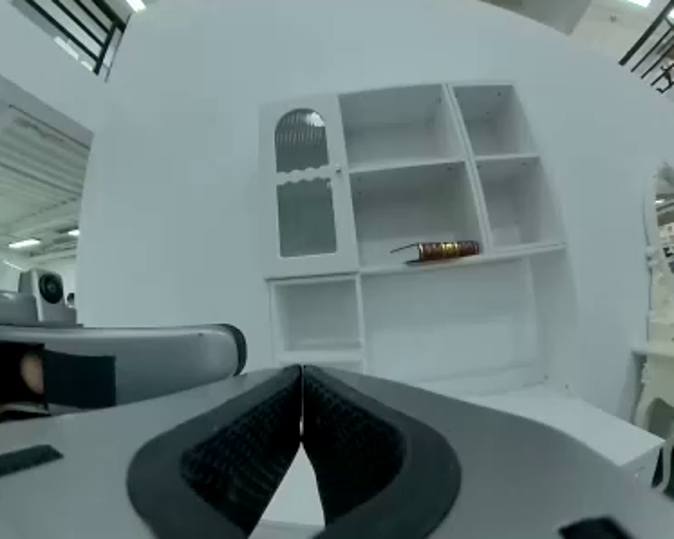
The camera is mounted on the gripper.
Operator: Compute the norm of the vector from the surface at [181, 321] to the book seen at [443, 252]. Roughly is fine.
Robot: 110 cm
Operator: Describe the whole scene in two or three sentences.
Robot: A white cabinet unit with open shelves and a glass-paneled door stands against a white wall, holding a thick brown book with gold decoration. The gray and black parts of a gripper fill the bottom of the view. Black railings and ceiling lights can be seen around the edges of the room.
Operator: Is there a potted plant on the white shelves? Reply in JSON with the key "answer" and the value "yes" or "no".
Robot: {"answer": "no"}
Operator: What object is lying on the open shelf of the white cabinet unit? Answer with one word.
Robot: Book
